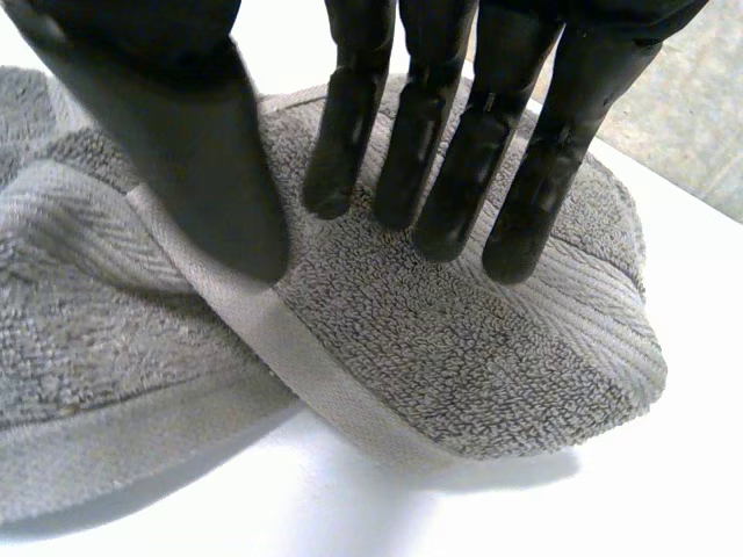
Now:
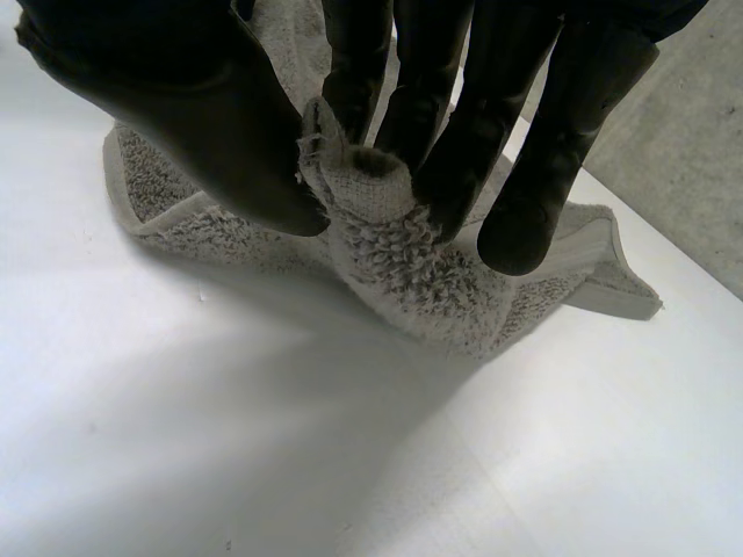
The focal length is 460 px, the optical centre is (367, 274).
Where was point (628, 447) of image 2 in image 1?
out of view
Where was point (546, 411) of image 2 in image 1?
out of view
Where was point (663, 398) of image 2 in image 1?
out of view
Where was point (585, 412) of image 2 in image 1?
out of view
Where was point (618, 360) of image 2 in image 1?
out of view
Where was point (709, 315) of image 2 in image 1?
out of view
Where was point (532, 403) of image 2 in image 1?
out of view
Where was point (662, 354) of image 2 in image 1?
out of view
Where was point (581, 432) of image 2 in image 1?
out of view
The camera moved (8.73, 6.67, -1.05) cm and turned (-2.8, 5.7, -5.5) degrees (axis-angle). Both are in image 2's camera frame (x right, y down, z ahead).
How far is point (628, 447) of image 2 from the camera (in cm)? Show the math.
Match in image 1: out of view, so can't triangulate
Depth by eye ~ 29.5 cm
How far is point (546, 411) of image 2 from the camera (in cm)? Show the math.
Match in image 1: out of view, so can't triangulate
Depth by eye ~ 28.8 cm
